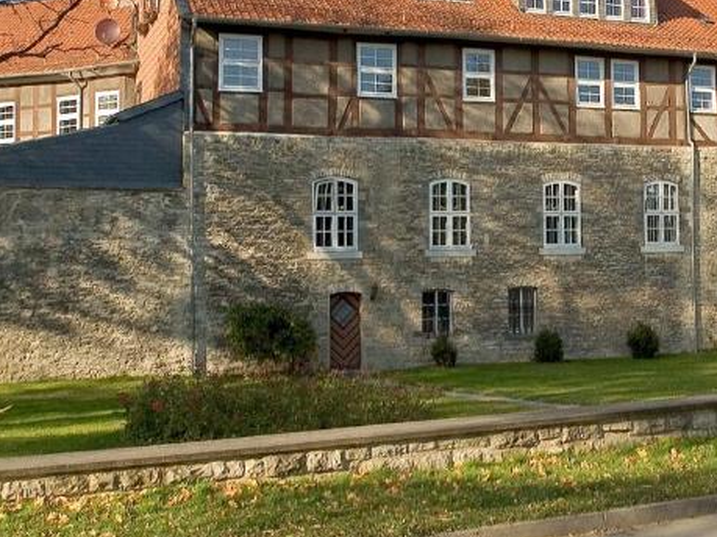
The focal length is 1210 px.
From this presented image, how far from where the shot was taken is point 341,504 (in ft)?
32.1

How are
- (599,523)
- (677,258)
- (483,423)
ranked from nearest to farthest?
(599,523) < (483,423) < (677,258)

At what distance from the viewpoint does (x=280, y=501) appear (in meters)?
9.83

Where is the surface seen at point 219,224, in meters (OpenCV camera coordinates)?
(-2.99, -0.97, 26.23)

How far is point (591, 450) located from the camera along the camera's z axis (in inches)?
469

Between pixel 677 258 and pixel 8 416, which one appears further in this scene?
pixel 677 258

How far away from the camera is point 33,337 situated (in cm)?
2477

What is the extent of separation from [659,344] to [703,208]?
3.69 m

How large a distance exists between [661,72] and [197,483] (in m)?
23.1

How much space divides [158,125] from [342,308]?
5759mm

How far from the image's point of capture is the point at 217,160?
26250 millimetres

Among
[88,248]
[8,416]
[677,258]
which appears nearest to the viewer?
[8,416]

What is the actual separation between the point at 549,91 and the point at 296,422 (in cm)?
1899

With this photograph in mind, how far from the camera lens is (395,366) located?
27.7 metres

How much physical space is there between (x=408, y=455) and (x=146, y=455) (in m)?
2.44

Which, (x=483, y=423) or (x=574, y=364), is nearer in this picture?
(x=483, y=423)

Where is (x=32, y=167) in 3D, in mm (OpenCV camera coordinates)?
(-6709, -2087, 25076)

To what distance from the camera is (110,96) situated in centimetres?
3924

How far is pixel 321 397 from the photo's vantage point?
41.5 ft

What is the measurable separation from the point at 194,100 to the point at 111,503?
1741cm

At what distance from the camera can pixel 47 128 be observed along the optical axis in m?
39.9

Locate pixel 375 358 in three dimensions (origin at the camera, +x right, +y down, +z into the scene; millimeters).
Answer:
(395, 2002, 27478)

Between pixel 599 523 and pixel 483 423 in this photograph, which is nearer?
pixel 599 523
